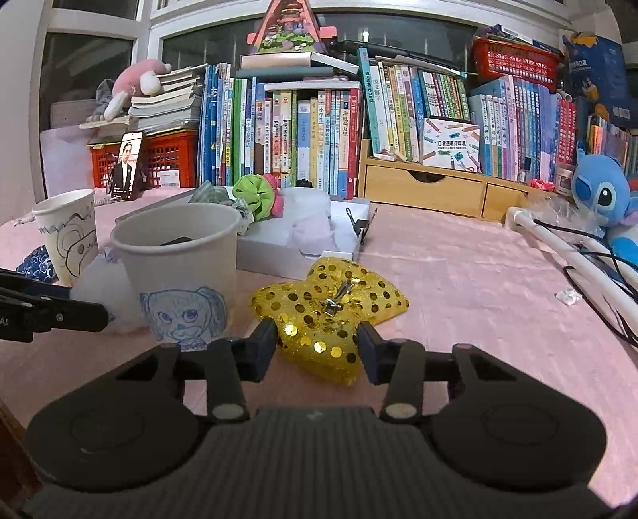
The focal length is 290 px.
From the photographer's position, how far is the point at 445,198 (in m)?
0.530

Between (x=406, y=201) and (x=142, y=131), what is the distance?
595mm

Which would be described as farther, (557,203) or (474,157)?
(474,157)

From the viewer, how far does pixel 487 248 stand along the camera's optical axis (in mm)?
372

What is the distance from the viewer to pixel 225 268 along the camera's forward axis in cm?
15.0

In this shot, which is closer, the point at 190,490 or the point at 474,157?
the point at 190,490

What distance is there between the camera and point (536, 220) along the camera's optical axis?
348 millimetres

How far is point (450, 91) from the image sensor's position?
515 mm

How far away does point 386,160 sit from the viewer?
545mm

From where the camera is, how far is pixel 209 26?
0.689 m

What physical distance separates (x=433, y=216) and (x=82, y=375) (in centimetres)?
54.1

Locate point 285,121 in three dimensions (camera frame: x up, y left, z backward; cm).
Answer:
(28.1, 6.3, -58.6)

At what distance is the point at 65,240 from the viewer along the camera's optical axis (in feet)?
0.686

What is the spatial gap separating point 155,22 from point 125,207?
0.741m

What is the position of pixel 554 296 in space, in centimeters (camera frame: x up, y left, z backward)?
(-4.8, -26.9, -25.3)

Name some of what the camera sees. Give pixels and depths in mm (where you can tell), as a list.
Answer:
- wooden drawer box [431, 192]: 532 mm
- yellow sequined bow [331, 308]

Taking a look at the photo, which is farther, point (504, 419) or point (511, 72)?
point (511, 72)

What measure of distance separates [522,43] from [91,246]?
82.7 cm
